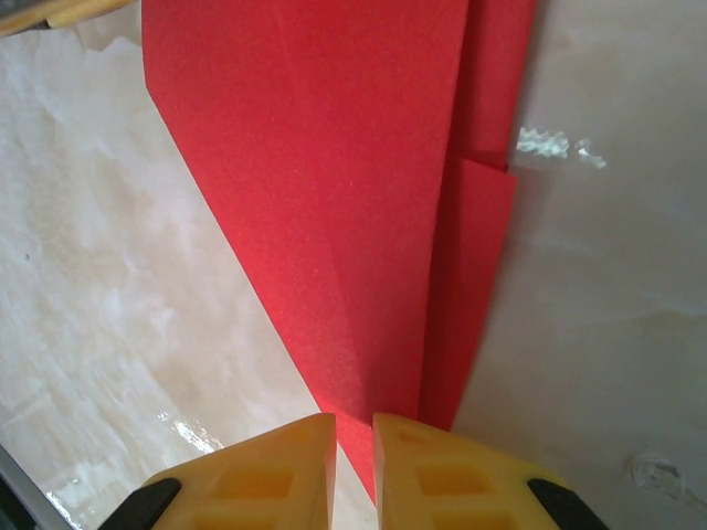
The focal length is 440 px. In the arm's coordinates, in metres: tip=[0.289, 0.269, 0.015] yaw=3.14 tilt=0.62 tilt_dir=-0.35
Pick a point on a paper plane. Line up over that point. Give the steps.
Paper plane: at (343, 199)
Going straight down, the gripper lands at: (367, 423)
Gap right in the image ≈ -0.004 m
Gap up in the image ≈ 0.049 m
Image right, in the arm's axes = (cos(yaw), sin(yaw)) = (cos(3.14), sin(3.14)) = (-1.000, 0.002)
Image up, in the arm's axes = (-sin(yaw), cos(yaw)) = (-0.002, -1.000)
Move = gap right · image right + gap up · image up = -0.004 · (-1.000, 0.002) + 0.049 · (-0.002, -1.000) = (0.004, -0.049) m
Goal = tip + move = (0.289, 0.269) + (0.004, -0.049) = (0.293, 0.220) m
Distance to move = √(0.004² + (-0.049)²) = 0.049 m
Lined up before moving (within 0.02 m)? 0.049 ≥ 0.02, so no
